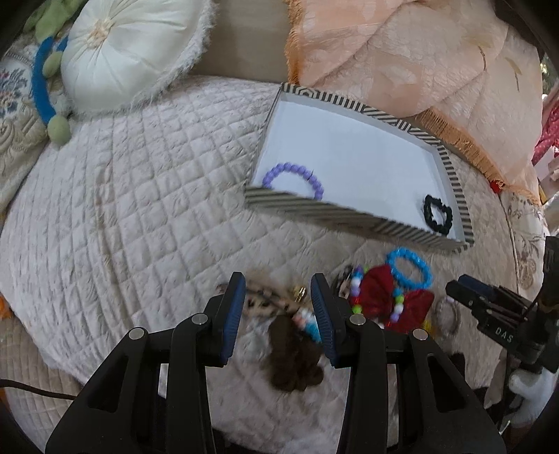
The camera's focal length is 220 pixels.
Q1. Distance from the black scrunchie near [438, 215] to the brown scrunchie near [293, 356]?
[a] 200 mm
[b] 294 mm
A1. b

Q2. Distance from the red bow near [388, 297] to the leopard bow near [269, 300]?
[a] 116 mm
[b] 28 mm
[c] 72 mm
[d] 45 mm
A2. a

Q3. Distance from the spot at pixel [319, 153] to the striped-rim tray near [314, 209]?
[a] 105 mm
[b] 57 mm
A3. a

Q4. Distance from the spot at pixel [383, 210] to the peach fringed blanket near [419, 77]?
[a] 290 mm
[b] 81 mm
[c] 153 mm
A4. a

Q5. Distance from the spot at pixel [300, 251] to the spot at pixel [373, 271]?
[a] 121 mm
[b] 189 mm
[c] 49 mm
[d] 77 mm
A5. d

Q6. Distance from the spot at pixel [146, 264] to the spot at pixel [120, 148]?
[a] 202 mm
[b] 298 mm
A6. a

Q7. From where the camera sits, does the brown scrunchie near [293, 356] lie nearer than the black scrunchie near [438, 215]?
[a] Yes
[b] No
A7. a

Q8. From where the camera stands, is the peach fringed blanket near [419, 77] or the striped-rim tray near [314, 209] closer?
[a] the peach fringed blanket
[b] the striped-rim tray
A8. b

